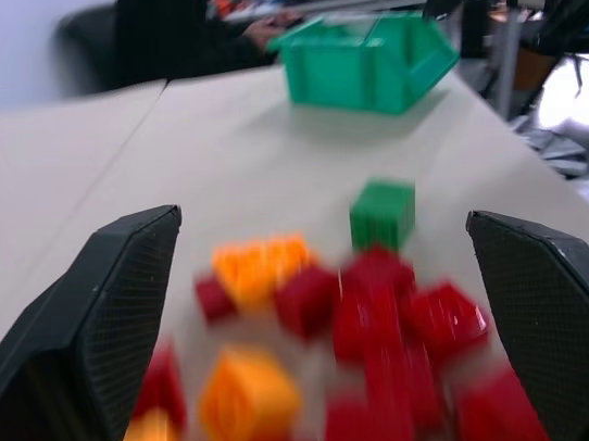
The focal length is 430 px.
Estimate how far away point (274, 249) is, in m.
0.24
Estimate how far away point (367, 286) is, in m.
0.21
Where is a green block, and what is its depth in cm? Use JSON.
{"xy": [381, 215], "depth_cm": 24.4}
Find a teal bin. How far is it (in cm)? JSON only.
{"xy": [368, 61], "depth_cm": 42.0}
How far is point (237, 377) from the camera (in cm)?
16.4
